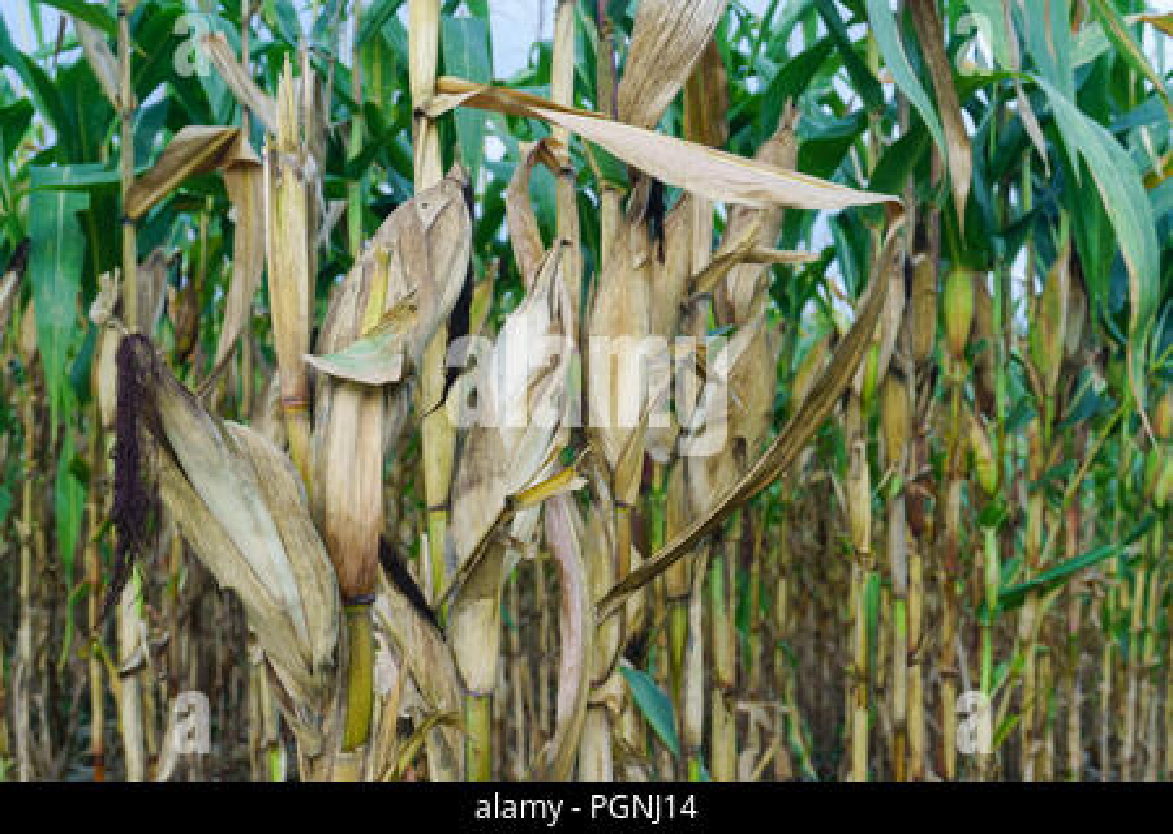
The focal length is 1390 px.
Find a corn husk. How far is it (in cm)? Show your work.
Pixel: (381, 358)
Opposite edges: (345, 592), (454, 170)
Size in pixels = sqrt((454 - 345)**2 + (592 - 170)**2) = 436 px
Actual size ~ 28.4 cm
Depth = focal length * actual size / size in pixels = 1390 * 28.4 / 436 = 90.5 cm
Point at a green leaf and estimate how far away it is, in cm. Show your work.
Pixel: (56, 272)
Opposite edges: (56, 168), (56, 426)
Size in pixels = 426 - 168 = 258 px
Actual size ~ 27.8 cm
Depth = focal length * actual size / size in pixels = 1390 * 27.8 / 258 = 149.8 cm
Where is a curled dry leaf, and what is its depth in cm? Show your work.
Pixel: (666, 155)
Opposite edges: (436, 87), (895, 201)
Size in pixels = sqrt((895 - 436)**2 + (201 - 87)**2) = 473 px
Actual size ~ 32.1 cm
Depth = focal length * actual size / size in pixels = 1390 * 32.1 / 473 = 94.3 cm
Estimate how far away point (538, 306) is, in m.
0.99
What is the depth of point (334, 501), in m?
0.90
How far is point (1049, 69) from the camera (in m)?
1.16
